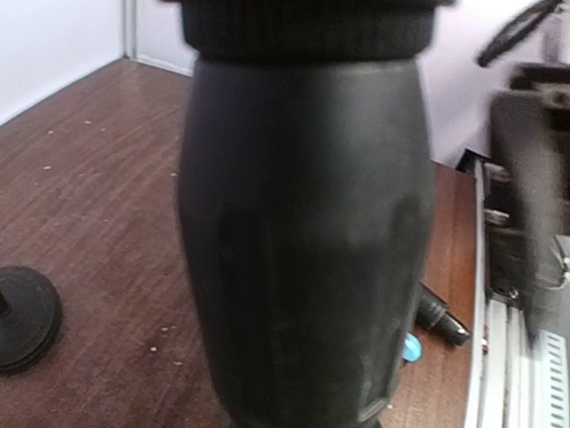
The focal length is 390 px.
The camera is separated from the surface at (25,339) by 0.26 metres.
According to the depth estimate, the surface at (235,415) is 0.06 metres from the camera.
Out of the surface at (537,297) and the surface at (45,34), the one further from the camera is the surface at (45,34).
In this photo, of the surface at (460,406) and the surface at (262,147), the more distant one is the surface at (460,406).
